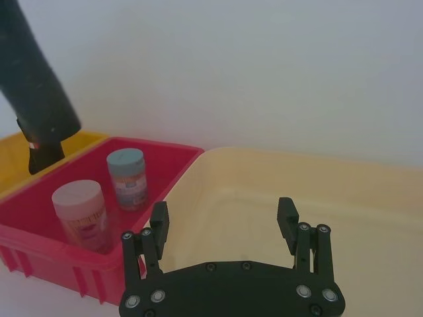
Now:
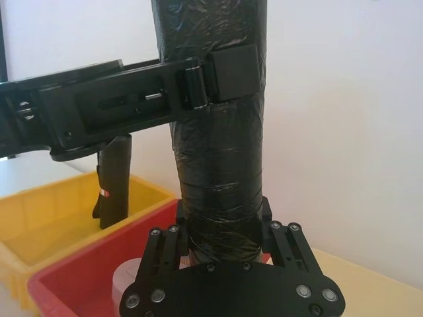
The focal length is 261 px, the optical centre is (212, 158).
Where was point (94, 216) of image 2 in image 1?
[32, 172]
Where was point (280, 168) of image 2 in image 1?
[196, 85]
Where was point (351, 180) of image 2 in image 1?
[254, 80]
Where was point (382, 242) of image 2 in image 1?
[288, 127]
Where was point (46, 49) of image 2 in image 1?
out of view
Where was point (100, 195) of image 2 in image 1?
[31, 150]
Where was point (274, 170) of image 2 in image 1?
[192, 89]
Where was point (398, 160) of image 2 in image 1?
[285, 51]
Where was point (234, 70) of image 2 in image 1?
out of view
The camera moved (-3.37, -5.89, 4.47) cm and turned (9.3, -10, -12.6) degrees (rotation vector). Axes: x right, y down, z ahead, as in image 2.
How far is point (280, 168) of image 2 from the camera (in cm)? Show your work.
In image 1: (196, 85)
Lens distortion: small
With the camera's turn undone = (196, 85) rotated by (-9.3, 10, 12.6) degrees = (253, 132)
Disparity in y = 132 - 168 = -36 px
Pixels from centre = 132 - 158 = -26 px
Depth = (focal length * move down - pixels from centre * move ahead) / disparity = (261 * (-5.89) - (-26) * 4.47) / (-36) = (-1537.29 - (-116.22)) / (-36) = -1421.07 / (-36) = 39.5 cm
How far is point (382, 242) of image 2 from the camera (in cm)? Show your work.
In image 1: (288, 127)
Lens distortion: small
With the camera's turn undone = (288, 127) rotated by (-9.3, 10, 12.6) degrees = (341, 192)
Disparity in y = 192 - 242 = -50 px
Pixels from centre = 192 - 158 = 34 px
Depth = (focal length * move down - pixels from centre * move ahead) / disparity = (261 * (-5.89) - 34 * 4.47) / (-50) = (-1537.29 - 151.98) / (-50) = -1689.27 / (-50) = 33.8 cm
